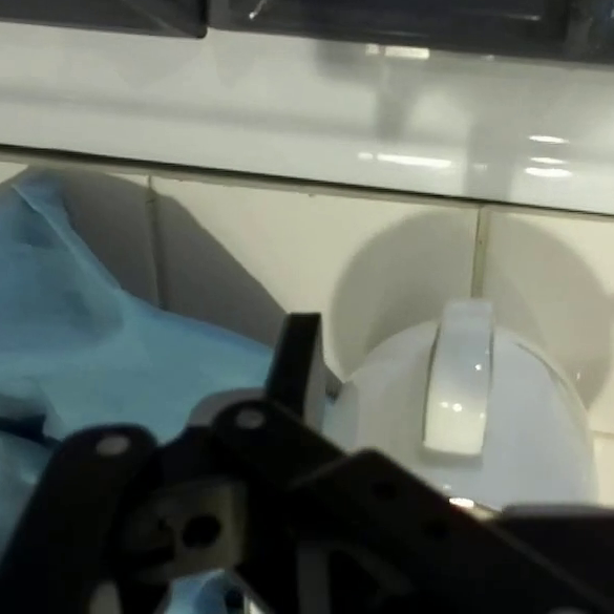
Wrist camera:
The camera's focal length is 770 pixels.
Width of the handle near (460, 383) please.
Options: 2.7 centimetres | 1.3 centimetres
1.3 centimetres
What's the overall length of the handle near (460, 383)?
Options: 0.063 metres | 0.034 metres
0.034 metres
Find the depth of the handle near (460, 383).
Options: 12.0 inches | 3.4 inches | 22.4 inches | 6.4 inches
6.4 inches
